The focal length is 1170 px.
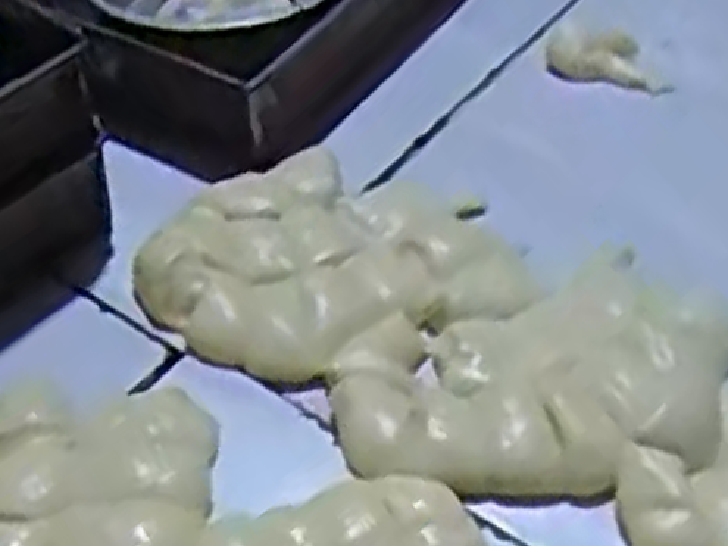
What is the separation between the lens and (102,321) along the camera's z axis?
1.844 ft

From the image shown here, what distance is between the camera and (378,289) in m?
0.55

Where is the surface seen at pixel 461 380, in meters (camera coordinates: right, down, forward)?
(0.042, 0.047, 0.519)

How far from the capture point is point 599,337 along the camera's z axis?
0.54 metres

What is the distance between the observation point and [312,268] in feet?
1.83

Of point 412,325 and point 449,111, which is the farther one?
point 449,111

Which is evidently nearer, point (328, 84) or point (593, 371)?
point (593, 371)

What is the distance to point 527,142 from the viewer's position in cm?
67.7

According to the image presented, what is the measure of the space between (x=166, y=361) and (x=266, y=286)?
5.8 cm

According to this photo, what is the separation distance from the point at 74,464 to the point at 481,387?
0.18m

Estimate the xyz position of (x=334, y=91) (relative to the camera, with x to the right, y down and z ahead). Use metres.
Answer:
(-0.017, -0.102, 0.665)

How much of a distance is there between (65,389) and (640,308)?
10.28 inches

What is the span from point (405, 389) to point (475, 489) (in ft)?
0.19

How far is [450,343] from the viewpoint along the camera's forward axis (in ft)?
1.74

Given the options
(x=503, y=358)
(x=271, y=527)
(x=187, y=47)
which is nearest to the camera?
(x=271, y=527)

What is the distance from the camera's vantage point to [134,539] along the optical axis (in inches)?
18.00

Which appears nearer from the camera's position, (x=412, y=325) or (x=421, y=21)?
(x=412, y=325)

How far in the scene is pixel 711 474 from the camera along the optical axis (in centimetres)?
47.5

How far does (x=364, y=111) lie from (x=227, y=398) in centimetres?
21.1

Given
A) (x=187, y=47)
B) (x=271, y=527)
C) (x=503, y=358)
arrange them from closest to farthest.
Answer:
(x=271, y=527) < (x=503, y=358) < (x=187, y=47)

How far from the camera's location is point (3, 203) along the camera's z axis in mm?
522

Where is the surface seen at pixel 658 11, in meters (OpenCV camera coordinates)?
(0.175, -0.157, 0.719)

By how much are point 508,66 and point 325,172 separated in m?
0.15
